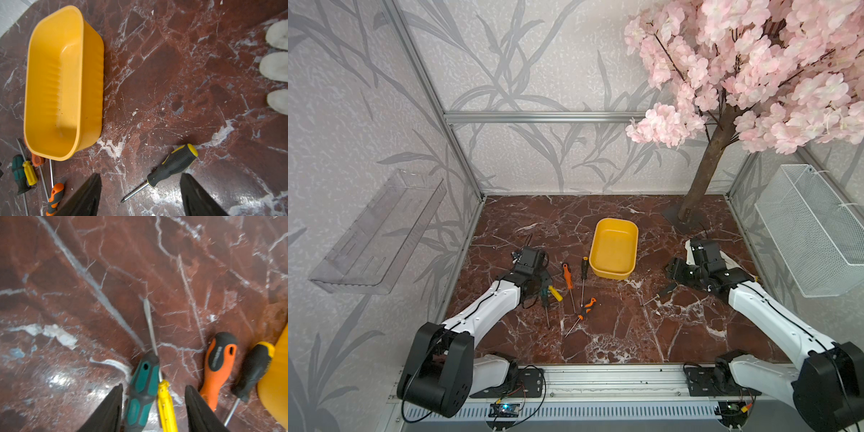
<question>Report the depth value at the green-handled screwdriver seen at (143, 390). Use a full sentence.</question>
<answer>In this image, the depth of the green-handled screwdriver seen at (143, 390) is roughly 4.6 in.</answer>
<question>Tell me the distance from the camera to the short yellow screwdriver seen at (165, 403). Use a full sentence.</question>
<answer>The estimated depth of the short yellow screwdriver seen at (165, 403) from the camera is 5.3 in.</answer>
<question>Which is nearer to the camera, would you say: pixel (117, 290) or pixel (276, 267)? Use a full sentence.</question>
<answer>Pixel (117, 290) and pixel (276, 267) differ in depth, and the closer of them is pixel (117, 290).</answer>
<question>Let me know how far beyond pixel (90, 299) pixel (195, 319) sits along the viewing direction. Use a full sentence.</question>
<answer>From the viewpoint, pixel (195, 319) is farther than pixel (90, 299) by approximately 1.1 in.</answer>
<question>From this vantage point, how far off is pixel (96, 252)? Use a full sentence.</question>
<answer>In camera coordinates, pixel (96, 252) has a depth of 5.2 in.</answer>
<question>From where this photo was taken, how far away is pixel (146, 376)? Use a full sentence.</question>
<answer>Looking through the camera, pixel (146, 376) is about 4.7 in away.</answer>
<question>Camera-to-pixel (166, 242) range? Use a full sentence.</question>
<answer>The distance between the camera and pixel (166, 242) comes out to 5.8 in.</answer>
